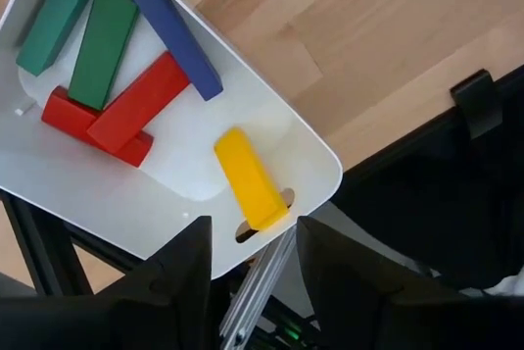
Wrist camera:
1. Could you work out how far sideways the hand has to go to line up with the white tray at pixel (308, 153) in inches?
right by 1.9
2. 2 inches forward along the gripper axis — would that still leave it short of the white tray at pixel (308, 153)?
yes
